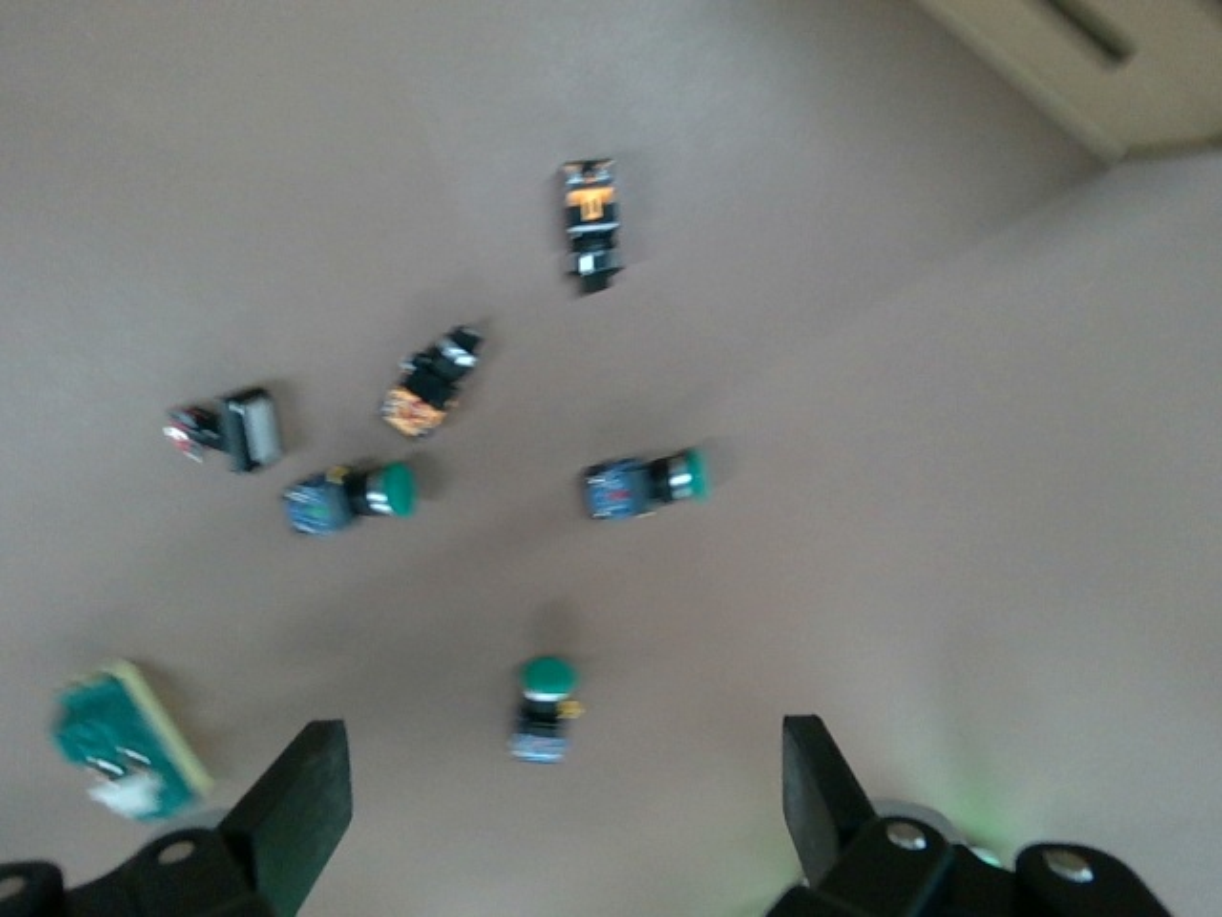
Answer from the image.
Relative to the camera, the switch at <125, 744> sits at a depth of 51.7 centimeters.
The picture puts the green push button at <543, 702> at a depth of 54.6 centimeters.
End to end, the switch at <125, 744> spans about 12.2 centimeters.
